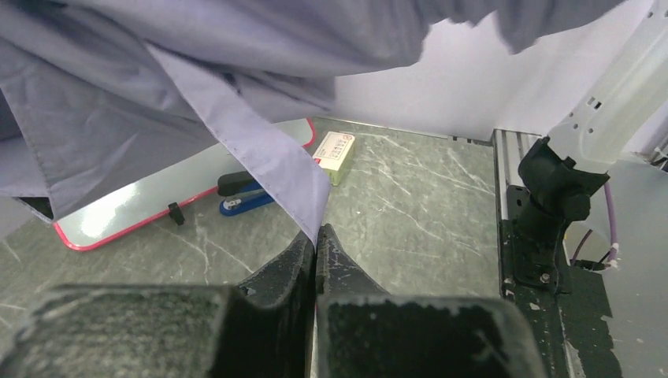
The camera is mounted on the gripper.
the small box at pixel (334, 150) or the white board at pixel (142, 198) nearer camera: the white board
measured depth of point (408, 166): 630 millimeters
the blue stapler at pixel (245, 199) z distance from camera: 544 millimeters
